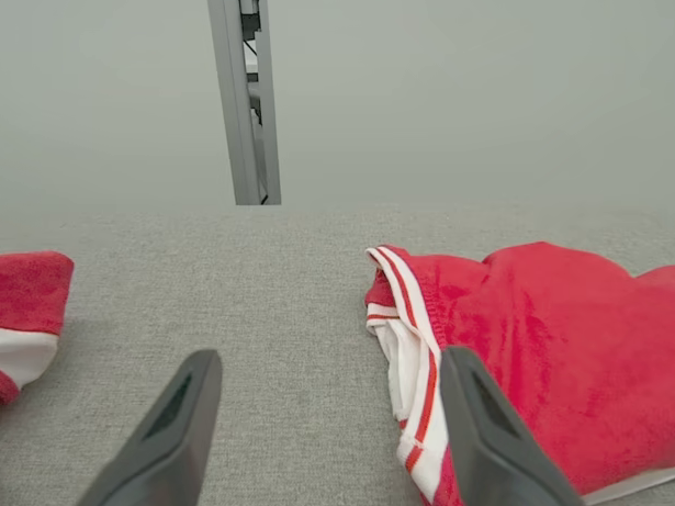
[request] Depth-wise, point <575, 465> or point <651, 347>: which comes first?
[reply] point <575, 465>
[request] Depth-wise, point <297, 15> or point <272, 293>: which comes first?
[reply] point <272, 293>
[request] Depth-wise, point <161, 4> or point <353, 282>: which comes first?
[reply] point <353, 282>
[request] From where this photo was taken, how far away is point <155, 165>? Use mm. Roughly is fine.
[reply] 604 millimetres
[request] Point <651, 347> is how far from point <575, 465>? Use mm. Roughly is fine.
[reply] 70 millimetres
